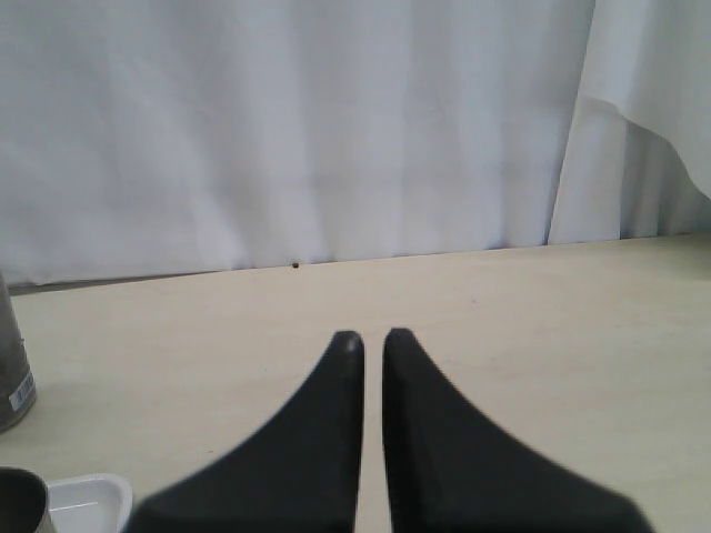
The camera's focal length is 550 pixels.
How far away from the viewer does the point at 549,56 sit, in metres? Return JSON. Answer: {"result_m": 0.65}
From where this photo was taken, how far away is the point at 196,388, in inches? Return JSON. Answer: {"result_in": 21}
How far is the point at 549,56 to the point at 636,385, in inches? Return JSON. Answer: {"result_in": 15}
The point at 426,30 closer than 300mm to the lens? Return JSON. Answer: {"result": false}
